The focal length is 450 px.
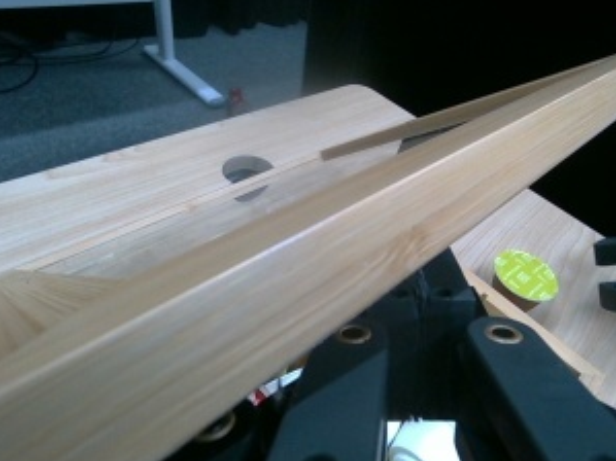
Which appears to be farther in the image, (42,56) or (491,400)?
(42,56)

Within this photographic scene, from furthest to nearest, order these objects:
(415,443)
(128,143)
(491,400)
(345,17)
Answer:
(128,143)
(345,17)
(415,443)
(491,400)

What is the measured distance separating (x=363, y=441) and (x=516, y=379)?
0.024m

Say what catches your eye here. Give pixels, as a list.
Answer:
- wooden lid (332, 268)

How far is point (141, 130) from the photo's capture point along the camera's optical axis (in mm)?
1568

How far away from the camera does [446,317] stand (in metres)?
0.077

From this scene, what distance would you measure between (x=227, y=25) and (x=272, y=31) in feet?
0.764

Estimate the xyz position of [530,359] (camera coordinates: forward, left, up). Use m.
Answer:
(0.062, -0.033, -0.019)

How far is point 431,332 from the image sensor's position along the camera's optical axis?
3.06 inches

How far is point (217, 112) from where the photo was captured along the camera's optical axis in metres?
1.726

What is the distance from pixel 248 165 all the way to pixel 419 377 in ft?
1.258

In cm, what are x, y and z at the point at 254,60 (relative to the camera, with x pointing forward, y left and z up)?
(209.3, 23.8, 77.8)

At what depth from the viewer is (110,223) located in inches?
14.42

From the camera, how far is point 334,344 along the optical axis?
7.1 cm

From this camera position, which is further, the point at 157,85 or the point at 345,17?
the point at 157,85

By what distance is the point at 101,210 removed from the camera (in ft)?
1.229

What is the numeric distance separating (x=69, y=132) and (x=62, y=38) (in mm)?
709

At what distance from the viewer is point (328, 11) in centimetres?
130.8
